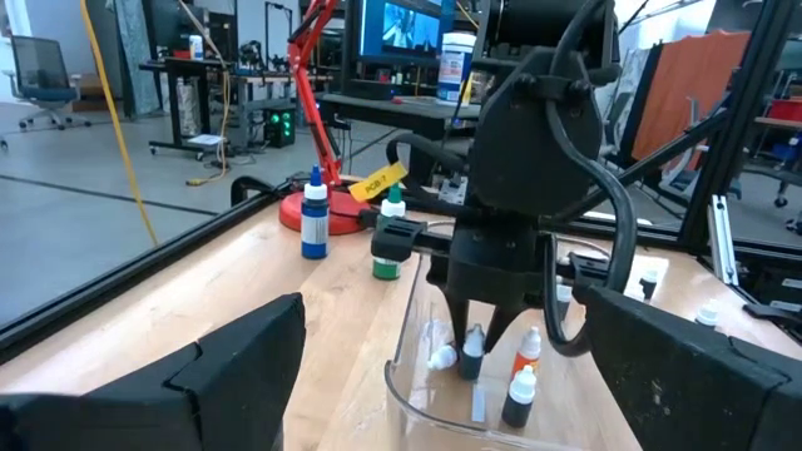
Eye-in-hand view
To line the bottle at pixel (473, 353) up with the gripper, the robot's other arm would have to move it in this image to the left.
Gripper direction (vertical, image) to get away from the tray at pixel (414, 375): up.
